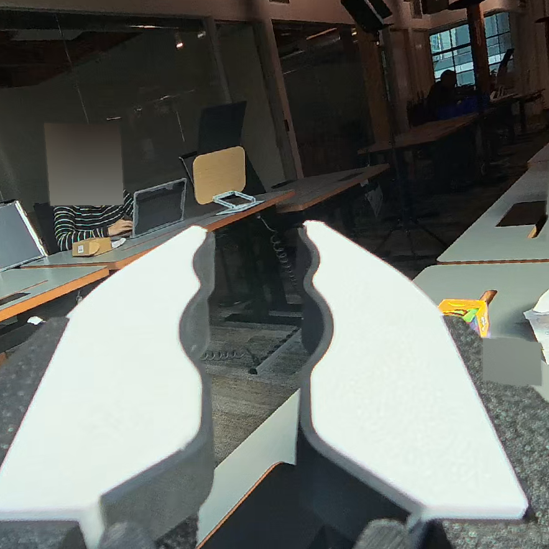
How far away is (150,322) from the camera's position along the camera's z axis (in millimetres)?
91

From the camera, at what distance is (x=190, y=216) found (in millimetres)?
2504

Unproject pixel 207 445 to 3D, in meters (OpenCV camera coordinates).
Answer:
(-0.010, 0.025, 0.073)

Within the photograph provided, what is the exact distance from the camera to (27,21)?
3.808 metres

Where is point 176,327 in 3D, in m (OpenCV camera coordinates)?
(-0.018, 0.010, 0.090)

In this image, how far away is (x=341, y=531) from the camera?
0.250 ft

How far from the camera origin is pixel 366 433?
7.2 cm

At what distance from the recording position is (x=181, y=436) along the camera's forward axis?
0.233ft

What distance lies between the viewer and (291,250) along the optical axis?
3.659 metres

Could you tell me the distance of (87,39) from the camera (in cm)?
423.0

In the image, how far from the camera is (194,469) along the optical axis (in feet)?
0.234
